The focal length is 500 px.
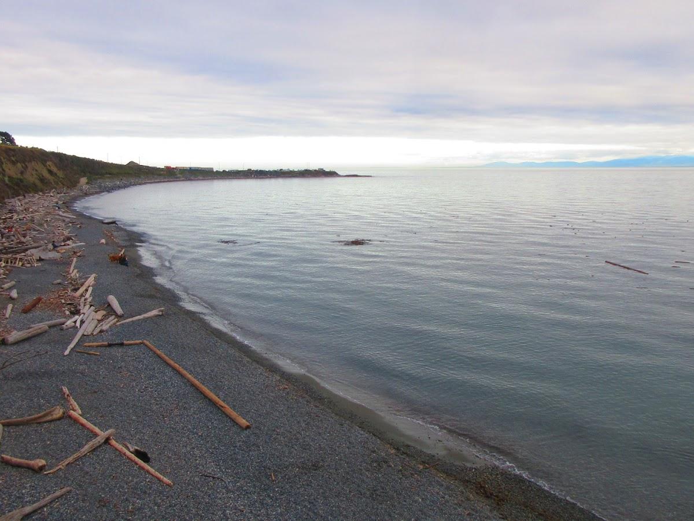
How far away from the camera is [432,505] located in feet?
29.5

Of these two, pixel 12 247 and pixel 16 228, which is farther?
pixel 16 228

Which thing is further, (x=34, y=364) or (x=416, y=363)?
(x=416, y=363)

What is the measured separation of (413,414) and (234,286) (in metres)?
16.4

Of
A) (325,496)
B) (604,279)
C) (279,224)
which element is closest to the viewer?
(325,496)

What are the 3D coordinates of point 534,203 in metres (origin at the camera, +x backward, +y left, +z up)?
(-77.78, -28.87, 8.80)

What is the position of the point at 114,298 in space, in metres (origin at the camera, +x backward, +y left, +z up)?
(-20.07, 9.58, -1.59)

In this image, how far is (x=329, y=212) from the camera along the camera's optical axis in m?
68.0

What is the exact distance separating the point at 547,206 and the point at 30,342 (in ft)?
227

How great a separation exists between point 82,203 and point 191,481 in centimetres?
7946

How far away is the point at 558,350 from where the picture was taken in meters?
17.4

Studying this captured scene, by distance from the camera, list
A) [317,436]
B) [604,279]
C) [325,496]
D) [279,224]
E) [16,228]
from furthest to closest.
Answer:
[279,224] > [16,228] > [604,279] > [317,436] > [325,496]

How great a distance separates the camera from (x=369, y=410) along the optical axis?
13.3m

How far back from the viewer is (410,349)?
17.5 metres

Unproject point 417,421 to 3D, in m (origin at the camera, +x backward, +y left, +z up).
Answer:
(-12.73, -1.80, -4.12)

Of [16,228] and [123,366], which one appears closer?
[123,366]

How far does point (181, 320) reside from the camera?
755 inches

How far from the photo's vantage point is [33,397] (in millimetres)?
11413

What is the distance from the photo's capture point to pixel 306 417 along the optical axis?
40.0 feet

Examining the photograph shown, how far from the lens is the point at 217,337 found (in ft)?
60.0

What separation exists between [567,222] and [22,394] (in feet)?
170

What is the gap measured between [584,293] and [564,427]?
13.4 m

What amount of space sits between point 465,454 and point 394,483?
2429 millimetres
